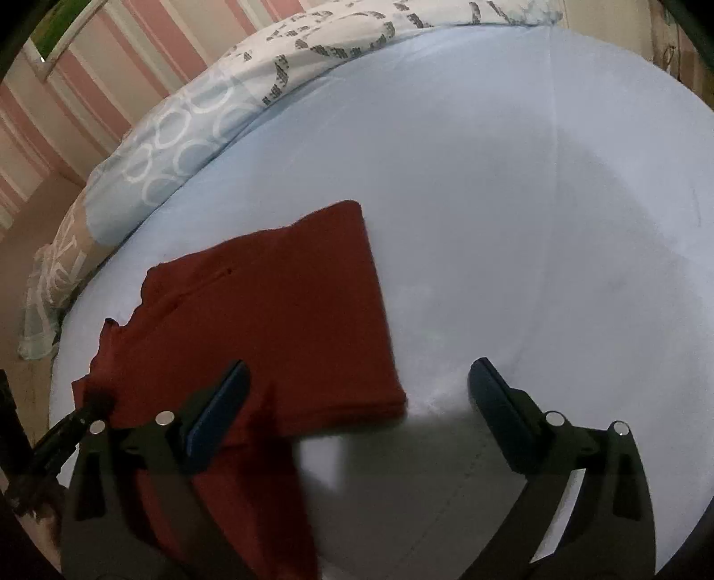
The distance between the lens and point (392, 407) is 117mm.
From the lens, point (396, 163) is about 204mm away.
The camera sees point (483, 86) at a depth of 220mm.
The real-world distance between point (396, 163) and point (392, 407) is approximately 177mm.
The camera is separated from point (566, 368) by 98mm.
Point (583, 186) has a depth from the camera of 132mm.
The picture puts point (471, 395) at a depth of 113mm.
